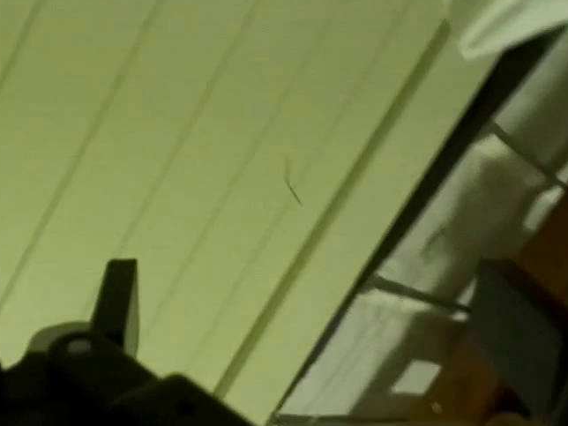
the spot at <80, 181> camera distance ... 49.0 centimetres
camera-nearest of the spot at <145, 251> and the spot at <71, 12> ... the spot at <71, 12>
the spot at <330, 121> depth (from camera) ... 64.1 centimetres
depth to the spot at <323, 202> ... 69.8 centimetres
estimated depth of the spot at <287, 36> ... 55.6 centimetres
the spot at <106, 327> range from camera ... 12.4 centimetres
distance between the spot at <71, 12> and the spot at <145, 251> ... 22.6 centimetres
